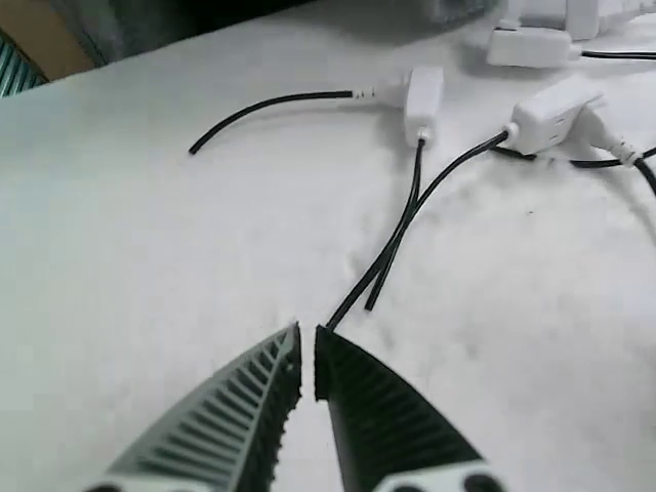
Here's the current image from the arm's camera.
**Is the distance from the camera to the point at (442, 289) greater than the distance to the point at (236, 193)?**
no

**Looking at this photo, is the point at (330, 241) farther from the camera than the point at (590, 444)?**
yes

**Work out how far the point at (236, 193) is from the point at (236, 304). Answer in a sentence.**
The actual distance between the point at (236, 193) and the point at (236, 304) is close to 0.09 m.

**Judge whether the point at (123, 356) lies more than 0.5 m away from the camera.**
no

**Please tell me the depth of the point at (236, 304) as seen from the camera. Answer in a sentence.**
Seen from the camera, the point at (236, 304) lies at a depth of 0.28 m.

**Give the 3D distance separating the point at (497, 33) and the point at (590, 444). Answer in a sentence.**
The distance separating the point at (497, 33) and the point at (590, 444) is roughly 0.25 m.

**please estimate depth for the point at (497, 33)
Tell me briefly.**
The point at (497, 33) is at a depth of 0.31 m.

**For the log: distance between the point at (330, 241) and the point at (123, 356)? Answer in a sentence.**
The point at (330, 241) and the point at (123, 356) sit about 0.14 m from each other.

